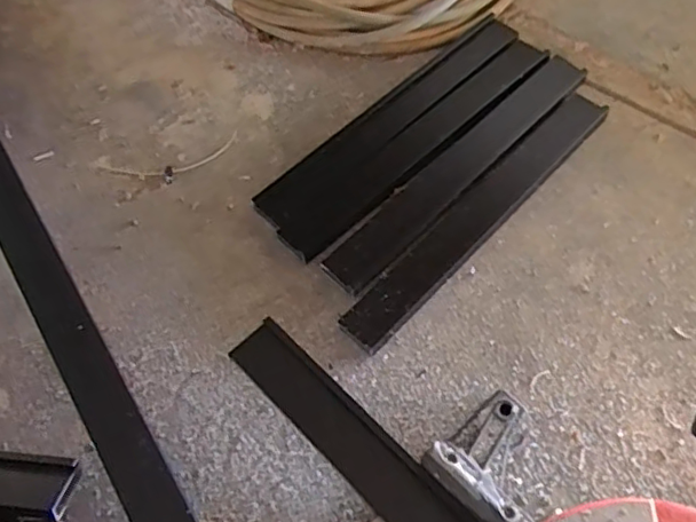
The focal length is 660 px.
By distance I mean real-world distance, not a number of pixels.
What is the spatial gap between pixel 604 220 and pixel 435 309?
0.203 meters

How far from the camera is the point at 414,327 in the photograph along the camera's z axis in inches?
24.80

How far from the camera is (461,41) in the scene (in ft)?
2.574

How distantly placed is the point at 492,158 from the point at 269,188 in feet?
0.784

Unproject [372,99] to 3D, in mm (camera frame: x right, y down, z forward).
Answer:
(29, -191, 780)

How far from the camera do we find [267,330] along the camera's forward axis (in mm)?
537

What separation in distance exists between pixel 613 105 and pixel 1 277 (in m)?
0.677

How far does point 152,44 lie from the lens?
826mm

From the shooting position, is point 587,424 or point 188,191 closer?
point 587,424

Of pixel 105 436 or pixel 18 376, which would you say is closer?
pixel 105 436

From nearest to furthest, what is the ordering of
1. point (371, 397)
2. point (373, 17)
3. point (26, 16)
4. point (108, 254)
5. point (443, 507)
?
point (443, 507) → point (371, 397) → point (108, 254) → point (373, 17) → point (26, 16)

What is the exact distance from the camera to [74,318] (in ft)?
1.982

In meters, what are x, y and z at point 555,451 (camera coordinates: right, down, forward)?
(0.179, 0.164, 0.570)

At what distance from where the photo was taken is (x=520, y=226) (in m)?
0.677

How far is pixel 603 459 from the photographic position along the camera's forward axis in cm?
56.3

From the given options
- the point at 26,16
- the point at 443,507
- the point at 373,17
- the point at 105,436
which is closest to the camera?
the point at 443,507

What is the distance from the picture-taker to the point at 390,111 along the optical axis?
0.739 meters

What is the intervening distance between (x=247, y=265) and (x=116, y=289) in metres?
0.135

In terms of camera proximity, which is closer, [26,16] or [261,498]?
[261,498]

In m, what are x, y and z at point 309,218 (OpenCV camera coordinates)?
(-0.039, -0.044, 0.679)

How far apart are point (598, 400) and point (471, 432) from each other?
0.122 meters

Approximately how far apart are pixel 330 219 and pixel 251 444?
23.5 cm

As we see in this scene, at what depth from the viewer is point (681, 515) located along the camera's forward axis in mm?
471
